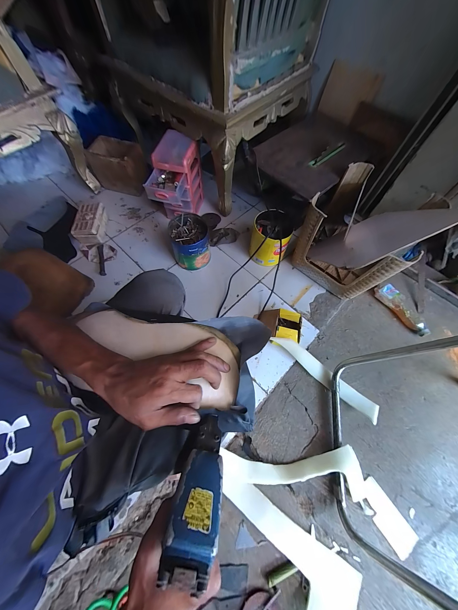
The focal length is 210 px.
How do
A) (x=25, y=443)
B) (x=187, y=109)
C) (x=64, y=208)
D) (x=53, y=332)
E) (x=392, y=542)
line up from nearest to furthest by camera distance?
(x=25, y=443), (x=53, y=332), (x=392, y=542), (x=187, y=109), (x=64, y=208)

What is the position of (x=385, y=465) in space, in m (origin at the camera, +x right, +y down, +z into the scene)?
(0.441, 0.452, 0.587)

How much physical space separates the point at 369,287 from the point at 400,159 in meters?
0.544

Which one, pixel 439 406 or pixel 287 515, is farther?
pixel 439 406

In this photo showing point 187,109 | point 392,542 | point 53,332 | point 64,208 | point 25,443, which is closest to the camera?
point 25,443

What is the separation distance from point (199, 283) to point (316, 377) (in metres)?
0.536

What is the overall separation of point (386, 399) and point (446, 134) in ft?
2.859

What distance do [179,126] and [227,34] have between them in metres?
0.274

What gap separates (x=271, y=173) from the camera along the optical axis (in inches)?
29.60

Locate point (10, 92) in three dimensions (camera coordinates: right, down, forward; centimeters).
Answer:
(-63.7, -62.1, 60.8)

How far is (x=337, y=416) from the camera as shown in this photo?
2.001 ft

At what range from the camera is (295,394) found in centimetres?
67.4

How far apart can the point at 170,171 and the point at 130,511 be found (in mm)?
1033

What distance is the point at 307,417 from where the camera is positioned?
2.093 feet

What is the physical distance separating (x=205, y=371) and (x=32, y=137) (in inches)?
38.37

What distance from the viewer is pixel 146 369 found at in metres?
0.273

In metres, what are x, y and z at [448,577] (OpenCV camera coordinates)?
(0.520, 0.646, 0.494)

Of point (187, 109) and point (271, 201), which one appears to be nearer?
point (187, 109)

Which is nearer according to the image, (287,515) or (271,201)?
(287,515)

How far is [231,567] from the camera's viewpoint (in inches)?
19.59

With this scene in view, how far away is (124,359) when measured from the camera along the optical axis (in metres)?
0.302

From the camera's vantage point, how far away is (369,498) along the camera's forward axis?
55.2cm

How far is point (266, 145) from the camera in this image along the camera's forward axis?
0.808 meters
